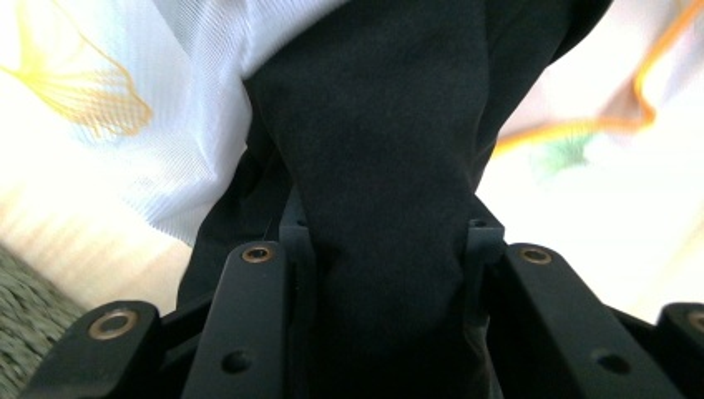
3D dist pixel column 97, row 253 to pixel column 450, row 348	0.171 metres
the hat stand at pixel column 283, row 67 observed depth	hat stand not visible
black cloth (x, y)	column 382, row 150
